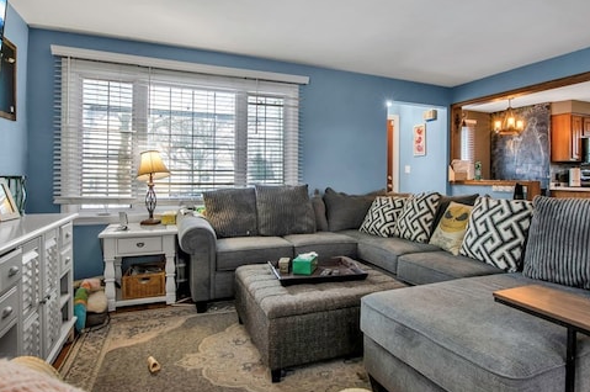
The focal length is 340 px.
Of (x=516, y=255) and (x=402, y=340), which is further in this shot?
(x=516, y=255)

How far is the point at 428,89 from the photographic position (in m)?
4.73

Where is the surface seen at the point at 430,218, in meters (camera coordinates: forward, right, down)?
(3.03, 1.22, 0.20)

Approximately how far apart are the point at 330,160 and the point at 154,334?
2.65 meters

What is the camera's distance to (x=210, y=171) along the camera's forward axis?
12.2 feet

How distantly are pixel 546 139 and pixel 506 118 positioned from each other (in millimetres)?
1335

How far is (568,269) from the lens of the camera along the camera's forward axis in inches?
71.7

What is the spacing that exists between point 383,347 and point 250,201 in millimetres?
2181

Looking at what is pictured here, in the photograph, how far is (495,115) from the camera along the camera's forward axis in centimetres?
648

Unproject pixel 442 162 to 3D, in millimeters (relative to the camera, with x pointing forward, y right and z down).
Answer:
(5111, 2277, -528)

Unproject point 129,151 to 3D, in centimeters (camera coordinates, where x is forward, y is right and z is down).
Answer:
(342, -159, -45)

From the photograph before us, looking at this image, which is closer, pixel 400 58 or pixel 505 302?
pixel 505 302

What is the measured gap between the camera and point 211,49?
11.7 ft

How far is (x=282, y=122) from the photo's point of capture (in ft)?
13.0

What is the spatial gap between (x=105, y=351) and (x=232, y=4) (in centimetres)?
251

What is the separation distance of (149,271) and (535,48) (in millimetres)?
4235

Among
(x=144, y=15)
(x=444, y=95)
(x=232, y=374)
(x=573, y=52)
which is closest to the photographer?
(x=232, y=374)

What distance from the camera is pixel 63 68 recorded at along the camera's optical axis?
3140mm

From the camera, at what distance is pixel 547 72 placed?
11.6 feet

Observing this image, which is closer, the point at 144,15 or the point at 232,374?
the point at 232,374

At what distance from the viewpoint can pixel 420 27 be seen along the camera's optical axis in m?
2.84

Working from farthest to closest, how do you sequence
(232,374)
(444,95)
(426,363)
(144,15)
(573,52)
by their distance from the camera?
(444,95) → (573,52) → (144,15) → (232,374) → (426,363)

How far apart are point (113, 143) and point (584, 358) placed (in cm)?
366
